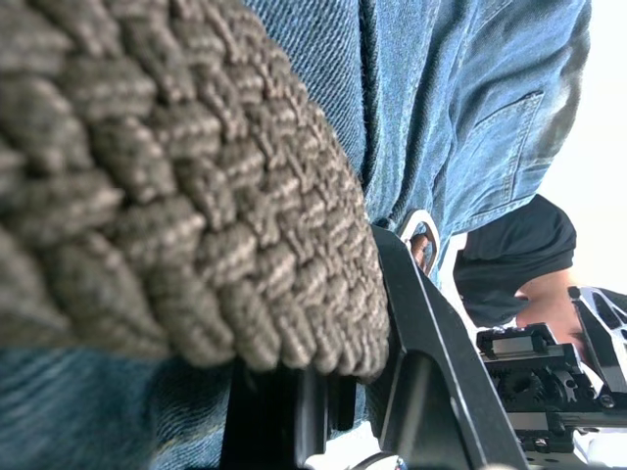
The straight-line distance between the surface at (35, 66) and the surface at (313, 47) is 48 millimetres.
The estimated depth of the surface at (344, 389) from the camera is 65 millimetres.
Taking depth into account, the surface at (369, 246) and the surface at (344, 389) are 24 millimetres apart.
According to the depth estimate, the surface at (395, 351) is 61 millimetres from the camera.
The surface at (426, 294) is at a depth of 69 millimetres.
